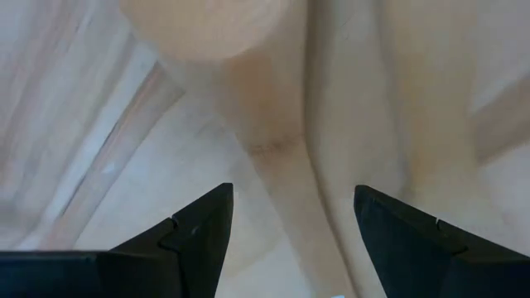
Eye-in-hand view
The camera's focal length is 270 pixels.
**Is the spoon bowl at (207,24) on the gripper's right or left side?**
Left

